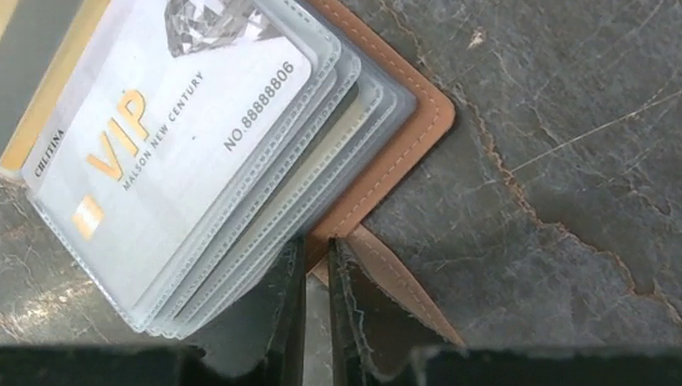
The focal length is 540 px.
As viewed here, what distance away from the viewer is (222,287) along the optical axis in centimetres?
13.8

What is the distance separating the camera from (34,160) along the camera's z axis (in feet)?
0.491

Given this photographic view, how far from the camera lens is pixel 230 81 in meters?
0.118

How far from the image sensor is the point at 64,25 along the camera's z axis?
5.32 inches

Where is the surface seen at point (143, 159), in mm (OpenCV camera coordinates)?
(-49, -8, 132)

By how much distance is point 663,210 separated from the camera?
13.1 cm

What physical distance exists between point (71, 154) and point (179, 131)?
0.038 m

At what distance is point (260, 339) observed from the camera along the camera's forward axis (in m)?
0.080

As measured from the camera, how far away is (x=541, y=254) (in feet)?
0.463

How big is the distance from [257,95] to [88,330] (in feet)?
0.402

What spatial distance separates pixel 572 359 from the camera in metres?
0.034

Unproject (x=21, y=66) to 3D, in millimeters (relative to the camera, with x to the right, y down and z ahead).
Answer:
(-85, -34, 140)

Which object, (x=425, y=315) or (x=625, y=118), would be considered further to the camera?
(x=425, y=315)

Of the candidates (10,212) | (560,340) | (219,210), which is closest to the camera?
(219,210)

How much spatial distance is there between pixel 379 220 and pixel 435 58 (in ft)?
0.149

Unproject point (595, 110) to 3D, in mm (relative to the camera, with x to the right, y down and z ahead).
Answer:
(59, -19, 128)

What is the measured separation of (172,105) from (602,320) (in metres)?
0.122

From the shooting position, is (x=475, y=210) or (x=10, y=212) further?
(x=10, y=212)

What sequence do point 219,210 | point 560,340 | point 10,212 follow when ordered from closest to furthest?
point 219,210
point 560,340
point 10,212

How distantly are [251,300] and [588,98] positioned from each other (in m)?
0.090

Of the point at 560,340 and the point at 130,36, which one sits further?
the point at 560,340

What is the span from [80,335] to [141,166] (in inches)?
3.50

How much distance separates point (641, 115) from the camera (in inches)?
4.94
